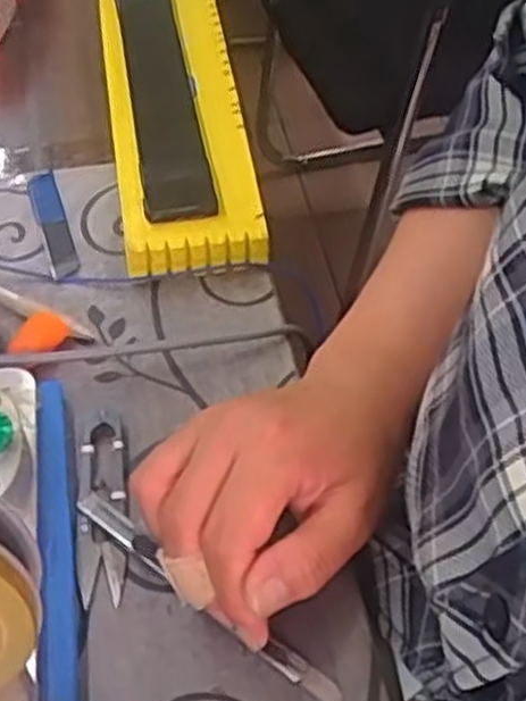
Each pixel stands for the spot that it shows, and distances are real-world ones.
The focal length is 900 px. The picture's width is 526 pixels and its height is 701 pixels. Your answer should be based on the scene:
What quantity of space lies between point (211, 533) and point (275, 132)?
1.291 metres

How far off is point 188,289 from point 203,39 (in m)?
0.214

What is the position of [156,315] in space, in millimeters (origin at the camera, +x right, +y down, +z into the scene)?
(-59, -19, 492)

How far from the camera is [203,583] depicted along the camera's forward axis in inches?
13.54

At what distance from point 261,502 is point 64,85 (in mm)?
424

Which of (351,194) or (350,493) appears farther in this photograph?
(351,194)

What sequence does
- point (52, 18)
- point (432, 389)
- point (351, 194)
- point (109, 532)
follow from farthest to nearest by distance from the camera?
point (351, 194) → point (52, 18) → point (109, 532) → point (432, 389)

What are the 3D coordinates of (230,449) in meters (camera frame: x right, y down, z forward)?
(-0.013, 0.039, 0.350)

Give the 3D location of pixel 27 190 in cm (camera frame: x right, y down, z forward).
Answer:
(-15.0, -10.2, 56.5)

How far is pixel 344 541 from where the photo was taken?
347mm

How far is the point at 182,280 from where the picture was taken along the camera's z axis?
1.672 ft

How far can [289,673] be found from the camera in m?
0.357

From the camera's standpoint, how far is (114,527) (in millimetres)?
393

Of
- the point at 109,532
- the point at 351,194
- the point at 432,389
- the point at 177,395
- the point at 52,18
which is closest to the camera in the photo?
the point at 432,389

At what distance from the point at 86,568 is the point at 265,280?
7.88 inches

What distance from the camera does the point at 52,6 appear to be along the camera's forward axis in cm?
71.3

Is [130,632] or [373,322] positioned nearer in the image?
[130,632]

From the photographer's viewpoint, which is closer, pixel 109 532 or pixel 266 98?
pixel 109 532

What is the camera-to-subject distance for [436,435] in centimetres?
32.6

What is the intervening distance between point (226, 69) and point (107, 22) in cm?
11.2

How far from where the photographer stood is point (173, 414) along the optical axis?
0.449 meters

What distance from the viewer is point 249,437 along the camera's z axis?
348 mm

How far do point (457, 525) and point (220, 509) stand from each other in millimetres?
89
